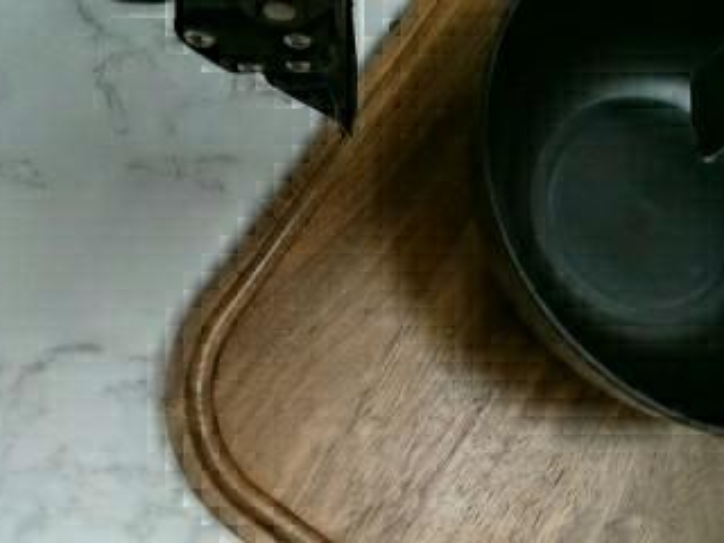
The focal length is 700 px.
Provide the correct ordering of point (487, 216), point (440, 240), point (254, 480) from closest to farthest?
point (487, 216) < point (254, 480) < point (440, 240)

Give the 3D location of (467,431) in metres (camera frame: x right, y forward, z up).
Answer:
(0.037, 0.247, -0.057)

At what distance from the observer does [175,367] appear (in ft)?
0.783

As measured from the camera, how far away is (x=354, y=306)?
25.0 cm

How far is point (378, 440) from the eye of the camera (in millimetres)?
243

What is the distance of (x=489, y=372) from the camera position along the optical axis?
0.251 meters

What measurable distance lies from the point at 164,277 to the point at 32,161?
0.065 metres

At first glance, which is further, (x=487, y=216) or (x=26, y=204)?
(x=26, y=204)

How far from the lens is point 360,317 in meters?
0.249

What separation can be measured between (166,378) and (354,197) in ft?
0.299

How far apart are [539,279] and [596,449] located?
2.54 inches

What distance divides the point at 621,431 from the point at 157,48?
229 mm

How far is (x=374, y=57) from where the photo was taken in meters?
0.270

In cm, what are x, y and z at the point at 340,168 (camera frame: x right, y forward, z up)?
(-0.8, 25.8, 3.8)

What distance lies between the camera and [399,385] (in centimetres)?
24.7

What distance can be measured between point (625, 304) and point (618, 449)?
0.053 m

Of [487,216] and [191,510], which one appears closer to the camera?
[487,216]

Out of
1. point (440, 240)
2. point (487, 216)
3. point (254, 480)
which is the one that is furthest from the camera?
point (440, 240)

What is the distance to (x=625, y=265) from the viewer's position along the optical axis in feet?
0.854

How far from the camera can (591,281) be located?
10.13 inches

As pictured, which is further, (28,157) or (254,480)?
(28,157)

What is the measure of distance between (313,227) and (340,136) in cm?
3.6

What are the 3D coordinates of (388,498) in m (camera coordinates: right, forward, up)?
(0.009, 0.240, -0.078)
